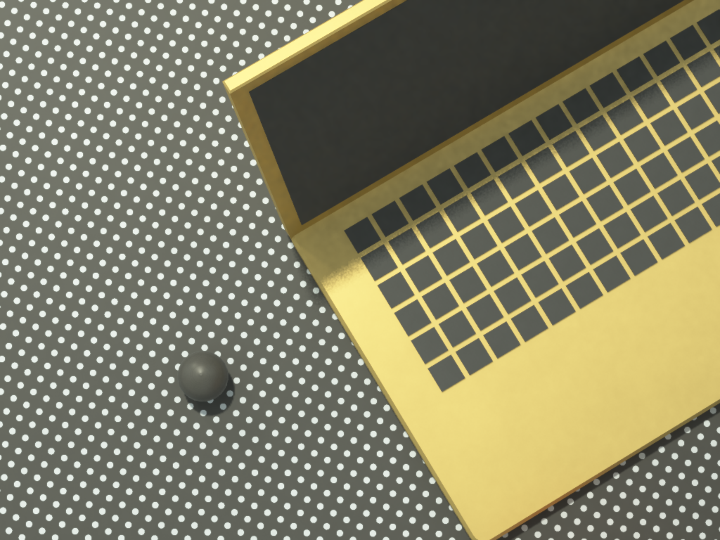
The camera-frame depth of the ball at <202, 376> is 102 cm.
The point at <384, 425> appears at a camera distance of 104 cm.
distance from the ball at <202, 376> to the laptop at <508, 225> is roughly 20 cm
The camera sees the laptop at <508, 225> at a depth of 105 cm.
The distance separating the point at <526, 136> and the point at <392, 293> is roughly 12 cm.
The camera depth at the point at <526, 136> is 106 cm.
